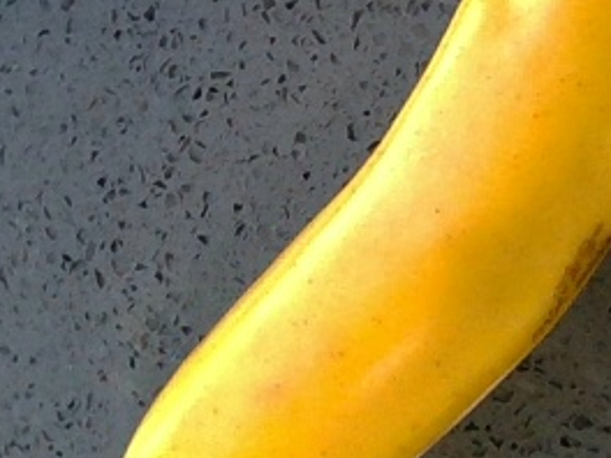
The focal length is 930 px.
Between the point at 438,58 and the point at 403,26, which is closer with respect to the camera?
the point at 438,58

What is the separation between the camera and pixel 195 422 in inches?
5.37

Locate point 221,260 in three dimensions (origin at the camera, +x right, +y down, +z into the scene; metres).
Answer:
(-0.015, 0.005, 0.167)

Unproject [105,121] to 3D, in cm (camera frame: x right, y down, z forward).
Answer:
(-3.7, -2.0, 16.6)

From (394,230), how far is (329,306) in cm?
1.4

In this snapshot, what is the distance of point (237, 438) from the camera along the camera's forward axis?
133mm

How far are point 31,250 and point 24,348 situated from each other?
0.063 ft

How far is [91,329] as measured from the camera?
17.4cm

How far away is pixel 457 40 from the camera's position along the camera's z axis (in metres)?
0.12

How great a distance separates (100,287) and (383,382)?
0.07 meters

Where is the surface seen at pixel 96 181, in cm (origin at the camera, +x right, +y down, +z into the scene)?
(-3.9, -0.9, 16.9)

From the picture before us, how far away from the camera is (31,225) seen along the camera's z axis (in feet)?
0.57

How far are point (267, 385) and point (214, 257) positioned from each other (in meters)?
0.04

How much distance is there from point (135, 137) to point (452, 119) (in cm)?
6.7

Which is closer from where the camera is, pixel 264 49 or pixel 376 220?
pixel 376 220

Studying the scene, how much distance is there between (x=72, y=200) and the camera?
0.17 metres

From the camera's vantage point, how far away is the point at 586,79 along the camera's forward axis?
0.379ft

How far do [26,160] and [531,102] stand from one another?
97 millimetres

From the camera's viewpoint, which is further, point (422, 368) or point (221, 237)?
point (221, 237)

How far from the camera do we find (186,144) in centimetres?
16.4

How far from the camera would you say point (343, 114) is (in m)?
0.16
